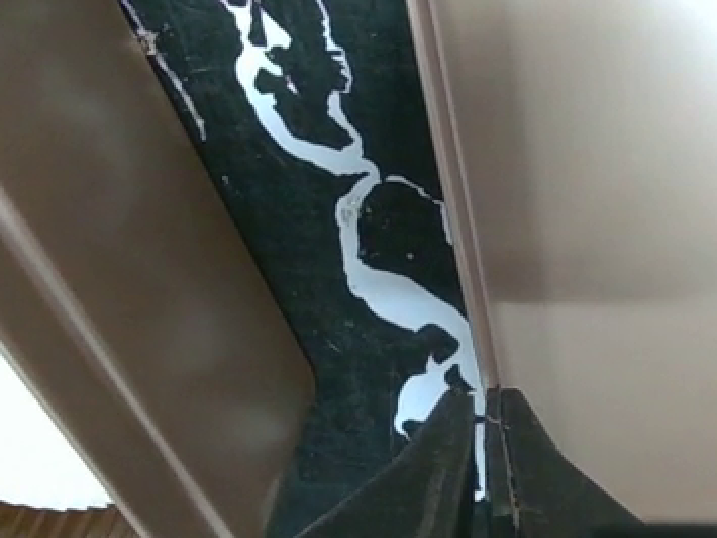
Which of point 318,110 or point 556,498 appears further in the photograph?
point 318,110

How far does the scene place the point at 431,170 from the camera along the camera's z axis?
158mm

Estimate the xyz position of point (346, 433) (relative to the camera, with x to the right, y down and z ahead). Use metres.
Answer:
(-0.002, 0.037, 0.200)

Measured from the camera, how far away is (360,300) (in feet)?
0.583

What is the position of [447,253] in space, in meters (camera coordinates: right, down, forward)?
(0.017, -0.003, 0.167)

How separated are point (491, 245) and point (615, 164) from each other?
28mm

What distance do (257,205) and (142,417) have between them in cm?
5.0

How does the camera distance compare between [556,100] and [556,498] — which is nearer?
[556,498]

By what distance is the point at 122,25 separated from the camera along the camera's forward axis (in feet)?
0.500

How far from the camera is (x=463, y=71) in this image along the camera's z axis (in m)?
0.144

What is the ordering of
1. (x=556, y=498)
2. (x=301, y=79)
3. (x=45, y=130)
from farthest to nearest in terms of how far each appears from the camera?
(x=301, y=79) > (x=45, y=130) > (x=556, y=498)

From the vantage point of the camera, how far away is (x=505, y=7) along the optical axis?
5.35 inches

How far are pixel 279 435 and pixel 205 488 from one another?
0.092ft

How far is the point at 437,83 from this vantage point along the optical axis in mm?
146

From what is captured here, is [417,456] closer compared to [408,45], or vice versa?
[417,456]

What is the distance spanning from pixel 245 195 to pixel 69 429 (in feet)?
0.195

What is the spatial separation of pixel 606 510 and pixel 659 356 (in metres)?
0.085

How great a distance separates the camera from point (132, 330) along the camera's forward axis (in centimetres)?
13.7

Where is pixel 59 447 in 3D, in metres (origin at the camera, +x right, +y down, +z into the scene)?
(-0.054, 0.033, 0.171)

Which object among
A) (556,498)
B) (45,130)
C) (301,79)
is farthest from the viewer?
(301,79)

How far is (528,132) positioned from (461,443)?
5.5cm

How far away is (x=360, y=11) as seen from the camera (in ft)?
0.474

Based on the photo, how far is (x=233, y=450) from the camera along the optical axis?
156mm
